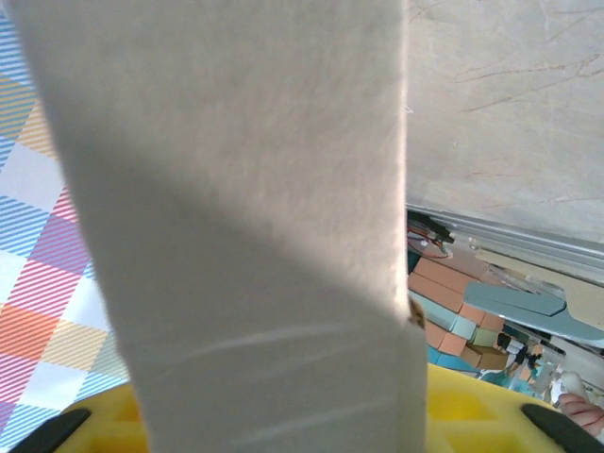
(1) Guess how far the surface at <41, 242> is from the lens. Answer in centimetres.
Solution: Roughly 62.8 centimetres.
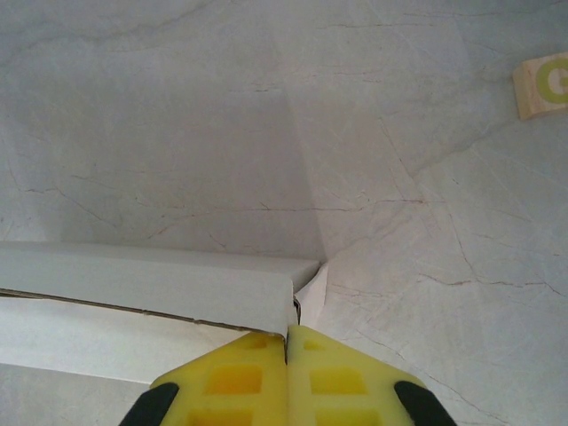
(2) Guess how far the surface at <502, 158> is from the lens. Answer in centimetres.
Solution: Roughly 20.5 centimetres.
